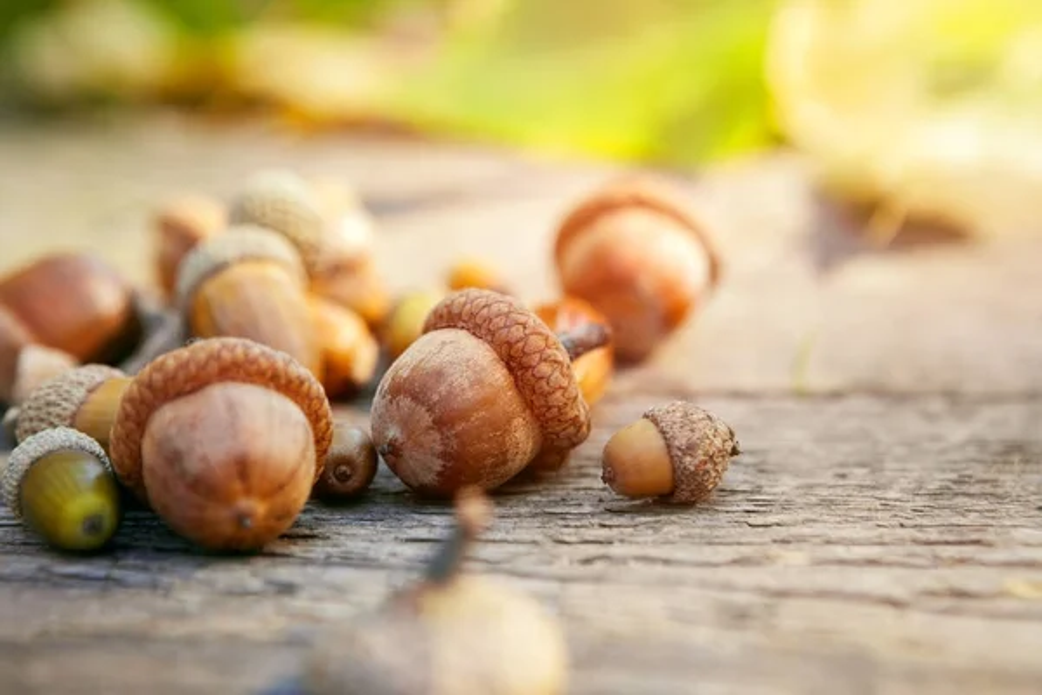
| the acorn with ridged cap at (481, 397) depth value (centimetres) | 20.7 |
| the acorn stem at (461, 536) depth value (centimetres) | 16.7 |
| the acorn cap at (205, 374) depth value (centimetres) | 19.5 |
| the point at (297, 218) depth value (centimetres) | 27.2 |
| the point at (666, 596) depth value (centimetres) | 18.6 |
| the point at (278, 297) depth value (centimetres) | 24.2 |
